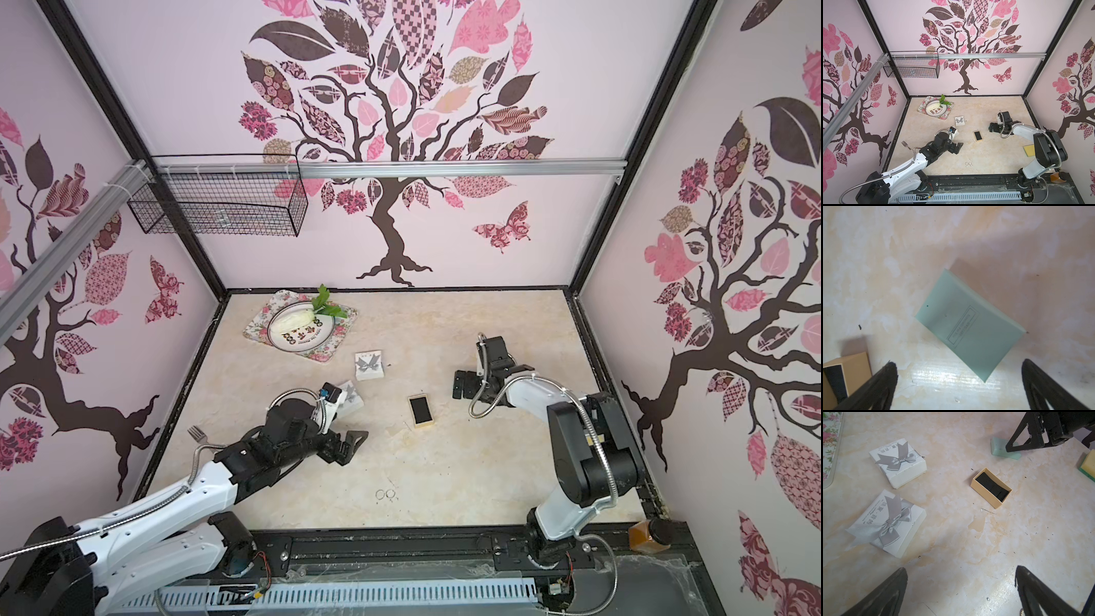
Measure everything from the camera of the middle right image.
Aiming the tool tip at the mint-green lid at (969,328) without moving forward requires 0.008 m to the right and 0.008 m up.
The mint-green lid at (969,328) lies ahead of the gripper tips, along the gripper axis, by 0.033 m.
